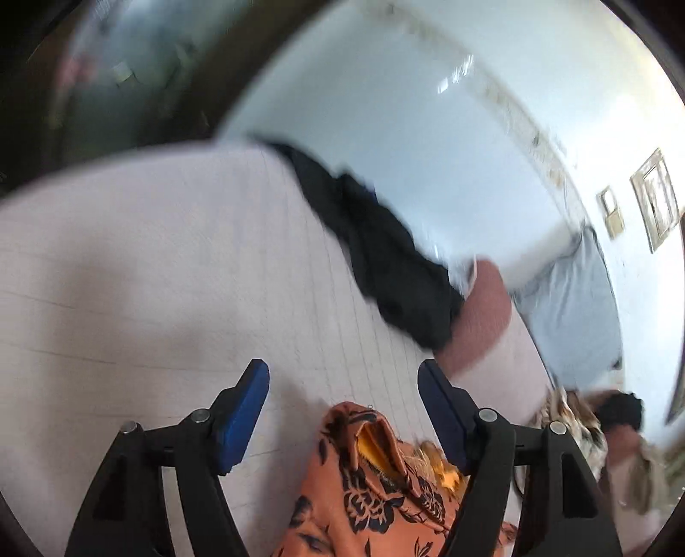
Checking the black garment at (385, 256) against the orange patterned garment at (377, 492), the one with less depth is the orange patterned garment.
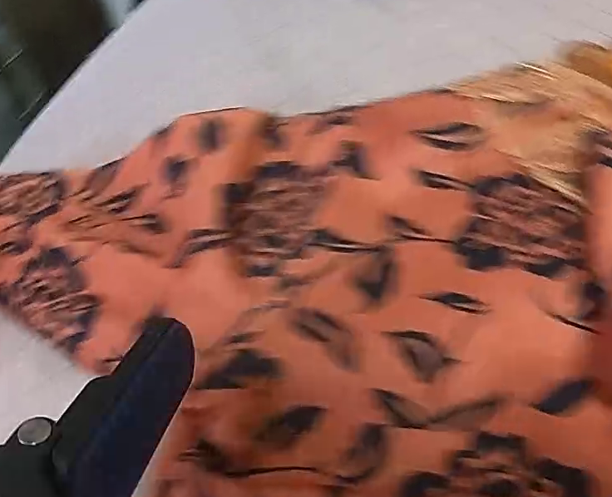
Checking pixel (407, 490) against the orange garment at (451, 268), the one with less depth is pixel (407, 490).
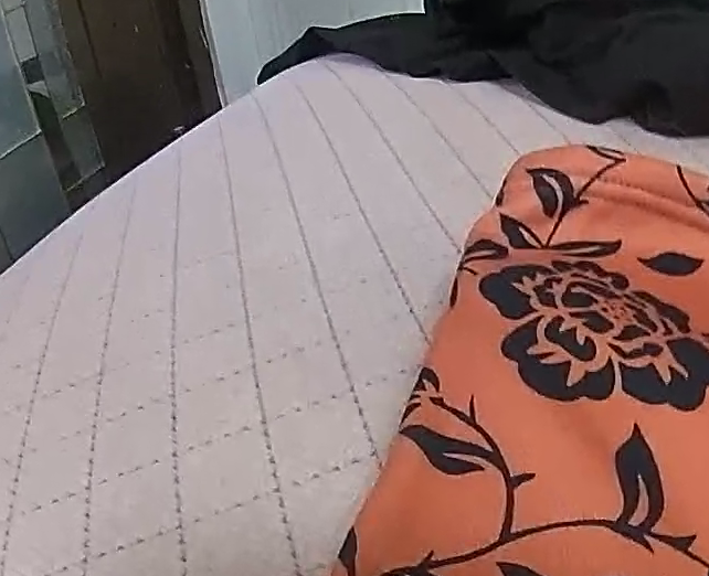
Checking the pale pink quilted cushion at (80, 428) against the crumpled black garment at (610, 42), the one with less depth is the pale pink quilted cushion.
